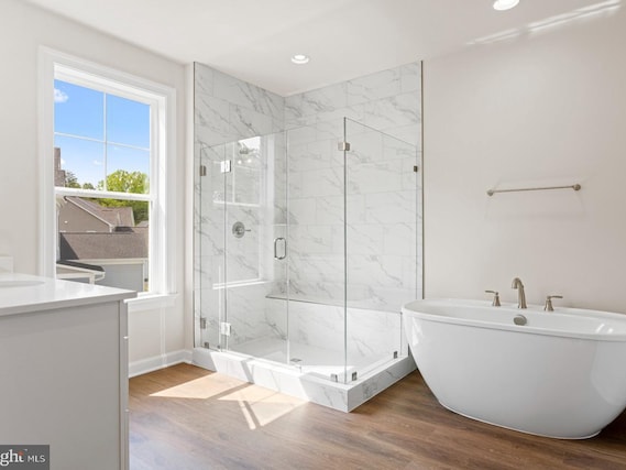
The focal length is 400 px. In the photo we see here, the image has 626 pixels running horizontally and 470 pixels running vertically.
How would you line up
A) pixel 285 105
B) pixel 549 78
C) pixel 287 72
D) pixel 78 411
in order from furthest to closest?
pixel 285 105, pixel 287 72, pixel 549 78, pixel 78 411

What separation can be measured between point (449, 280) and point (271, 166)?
5.75ft

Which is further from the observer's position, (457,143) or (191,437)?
(457,143)

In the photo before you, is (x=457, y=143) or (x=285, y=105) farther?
(x=285, y=105)

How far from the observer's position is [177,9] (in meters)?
2.73

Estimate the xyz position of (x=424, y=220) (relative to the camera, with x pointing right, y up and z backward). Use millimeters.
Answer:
(956, 123, -3394)

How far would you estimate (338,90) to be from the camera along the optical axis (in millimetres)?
3994

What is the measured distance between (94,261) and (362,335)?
218 centimetres

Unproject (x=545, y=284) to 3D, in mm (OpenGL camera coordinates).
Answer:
(1684, -358, -2837)

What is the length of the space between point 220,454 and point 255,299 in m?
1.51

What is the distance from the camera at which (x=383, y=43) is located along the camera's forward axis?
3140 mm

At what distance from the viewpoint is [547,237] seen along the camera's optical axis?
9.27ft

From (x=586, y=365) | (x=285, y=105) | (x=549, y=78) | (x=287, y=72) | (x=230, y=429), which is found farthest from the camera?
(x=285, y=105)

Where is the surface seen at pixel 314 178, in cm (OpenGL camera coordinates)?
(1, 48, -339)

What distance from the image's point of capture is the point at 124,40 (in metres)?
3.18

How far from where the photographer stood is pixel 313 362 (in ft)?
10.0

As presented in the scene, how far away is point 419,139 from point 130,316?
2.82 meters

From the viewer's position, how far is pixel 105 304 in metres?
1.40

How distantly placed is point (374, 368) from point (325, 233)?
43.7 inches

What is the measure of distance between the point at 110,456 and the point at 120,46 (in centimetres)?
299

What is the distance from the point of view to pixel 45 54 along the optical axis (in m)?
2.77

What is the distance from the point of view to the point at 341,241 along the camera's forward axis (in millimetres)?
3096

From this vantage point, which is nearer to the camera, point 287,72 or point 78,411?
point 78,411
